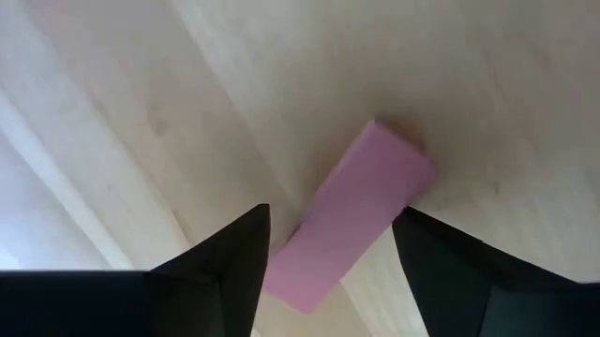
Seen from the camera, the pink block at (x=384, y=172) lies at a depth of 4 inches.
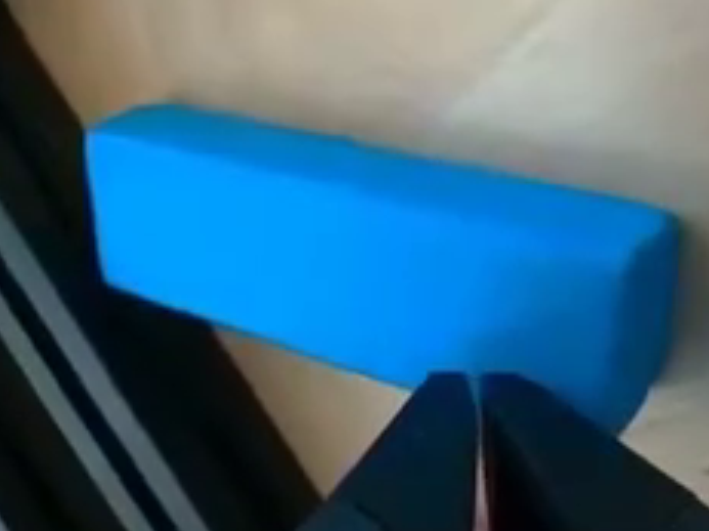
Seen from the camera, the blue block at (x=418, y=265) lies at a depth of 4 inches.
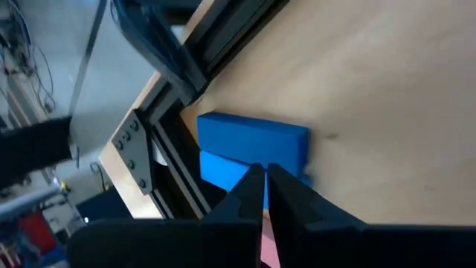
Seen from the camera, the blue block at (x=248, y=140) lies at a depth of 5 inches.
